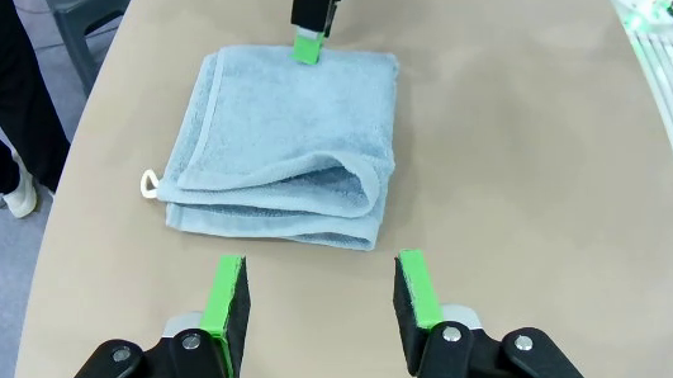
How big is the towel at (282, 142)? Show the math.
True size ≈ 18.5 cm
Edge pixels: (178, 132), (392, 153)
Size in pixels = √((392 − 178)² + (153 − 132)²) = 215 px
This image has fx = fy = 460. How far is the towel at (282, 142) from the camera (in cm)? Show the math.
Depth = focal length × true size / size in pixels = 460 × 18.5 / 215 = 39.6 cm
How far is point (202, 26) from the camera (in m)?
0.464
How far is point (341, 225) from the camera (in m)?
0.337
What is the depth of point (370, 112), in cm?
39.6
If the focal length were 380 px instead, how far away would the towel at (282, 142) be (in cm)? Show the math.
Depth = focal length × true size / size in pixels = 380 × 18.5 / 215 = 32.7 cm
